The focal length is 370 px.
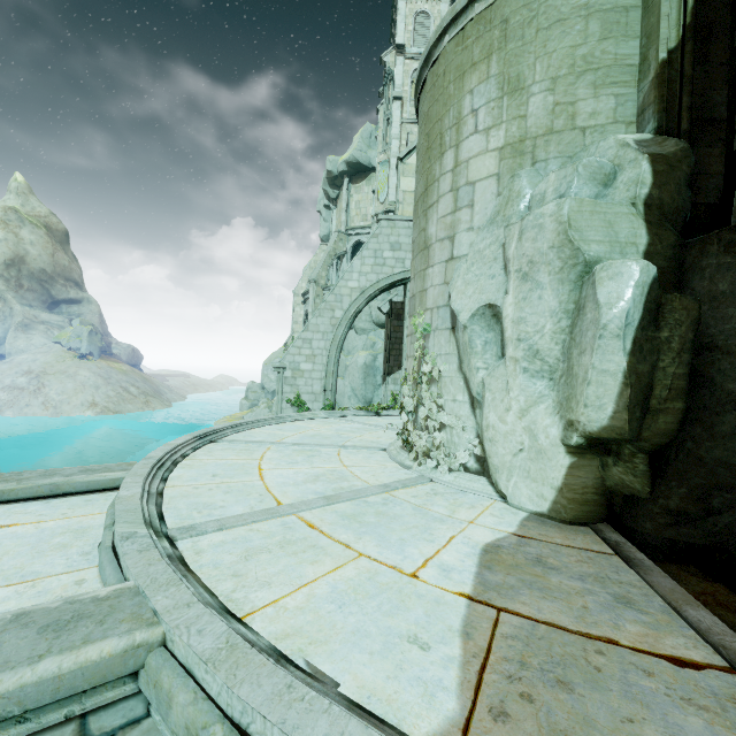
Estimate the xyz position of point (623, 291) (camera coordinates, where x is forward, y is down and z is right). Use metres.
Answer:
(3.58, -0.74, 2.49)

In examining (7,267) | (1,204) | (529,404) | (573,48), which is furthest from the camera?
(1,204)

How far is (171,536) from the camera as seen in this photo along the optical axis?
3461 mm

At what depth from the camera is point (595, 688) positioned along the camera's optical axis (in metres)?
2.04

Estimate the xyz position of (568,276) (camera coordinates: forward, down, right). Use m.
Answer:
(4.13, -1.03, 2.25)

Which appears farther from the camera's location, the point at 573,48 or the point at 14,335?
the point at 14,335

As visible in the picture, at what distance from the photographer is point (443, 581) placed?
9.88ft

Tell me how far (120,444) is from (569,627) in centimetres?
4742

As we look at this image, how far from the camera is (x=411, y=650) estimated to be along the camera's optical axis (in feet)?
7.37

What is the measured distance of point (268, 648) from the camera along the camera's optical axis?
6.91ft

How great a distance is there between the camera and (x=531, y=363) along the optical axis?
4.50 m

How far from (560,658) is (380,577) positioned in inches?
52.1

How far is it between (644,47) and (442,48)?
10.7 feet

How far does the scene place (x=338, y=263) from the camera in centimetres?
4412

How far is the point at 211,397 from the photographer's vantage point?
79312mm

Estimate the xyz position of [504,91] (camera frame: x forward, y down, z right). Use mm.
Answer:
(5512, -4142, 2041)

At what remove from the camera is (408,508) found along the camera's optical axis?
4.57m

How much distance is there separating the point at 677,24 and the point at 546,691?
6938 millimetres

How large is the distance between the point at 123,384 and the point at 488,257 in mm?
54988

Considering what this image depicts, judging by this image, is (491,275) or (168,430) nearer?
(491,275)

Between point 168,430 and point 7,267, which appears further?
point 7,267

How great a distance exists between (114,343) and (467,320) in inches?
2621

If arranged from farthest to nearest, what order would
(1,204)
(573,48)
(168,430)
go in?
(1,204) > (168,430) > (573,48)
